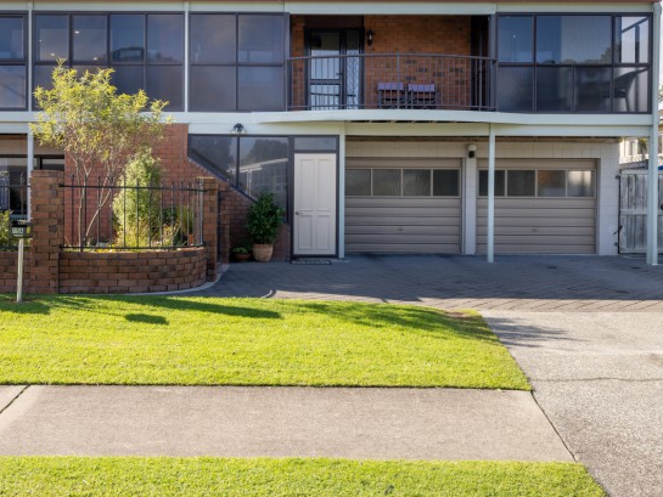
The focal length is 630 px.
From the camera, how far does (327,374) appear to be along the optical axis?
5.20 m

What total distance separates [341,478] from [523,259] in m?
11.9

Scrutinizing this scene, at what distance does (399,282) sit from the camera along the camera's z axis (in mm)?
10493

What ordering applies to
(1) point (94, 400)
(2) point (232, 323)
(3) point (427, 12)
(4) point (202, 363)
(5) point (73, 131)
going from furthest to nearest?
(3) point (427, 12)
(5) point (73, 131)
(2) point (232, 323)
(4) point (202, 363)
(1) point (94, 400)

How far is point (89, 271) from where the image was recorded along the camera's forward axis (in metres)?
8.25

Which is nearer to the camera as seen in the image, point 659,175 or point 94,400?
point 94,400

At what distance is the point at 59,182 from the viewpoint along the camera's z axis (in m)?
7.95

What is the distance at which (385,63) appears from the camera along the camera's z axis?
1521 cm

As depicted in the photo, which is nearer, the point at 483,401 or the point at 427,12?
the point at 483,401

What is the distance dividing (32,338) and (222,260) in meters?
6.20

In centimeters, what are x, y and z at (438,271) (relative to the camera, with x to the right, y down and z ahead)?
(200, 43, 1206)

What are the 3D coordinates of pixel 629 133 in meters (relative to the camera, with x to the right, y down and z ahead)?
(6.49, -2.54, 14.18)

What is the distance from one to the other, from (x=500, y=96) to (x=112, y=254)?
9.42m

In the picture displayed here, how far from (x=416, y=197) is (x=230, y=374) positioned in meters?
11.2

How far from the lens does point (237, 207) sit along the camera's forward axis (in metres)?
12.9

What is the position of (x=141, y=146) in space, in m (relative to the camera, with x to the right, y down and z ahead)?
(-3.41, -1.84, 11.04)

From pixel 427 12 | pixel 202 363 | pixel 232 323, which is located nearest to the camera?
pixel 202 363

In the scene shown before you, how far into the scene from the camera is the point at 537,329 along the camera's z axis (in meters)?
7.17

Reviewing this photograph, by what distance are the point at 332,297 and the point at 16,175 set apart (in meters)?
9.97

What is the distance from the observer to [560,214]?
15.9 metres

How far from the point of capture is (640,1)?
539 inches

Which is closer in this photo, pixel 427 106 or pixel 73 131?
pixel 73 131

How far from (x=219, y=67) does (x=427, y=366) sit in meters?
9.92
